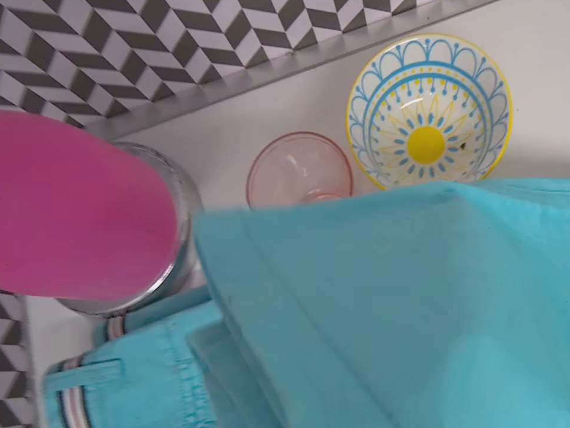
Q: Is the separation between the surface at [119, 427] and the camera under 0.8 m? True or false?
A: true
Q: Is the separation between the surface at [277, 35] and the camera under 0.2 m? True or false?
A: false
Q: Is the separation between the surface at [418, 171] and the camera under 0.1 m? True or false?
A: false
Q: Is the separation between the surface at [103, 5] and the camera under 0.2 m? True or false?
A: false
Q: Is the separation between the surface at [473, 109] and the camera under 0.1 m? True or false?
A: false
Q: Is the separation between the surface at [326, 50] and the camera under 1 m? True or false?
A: true
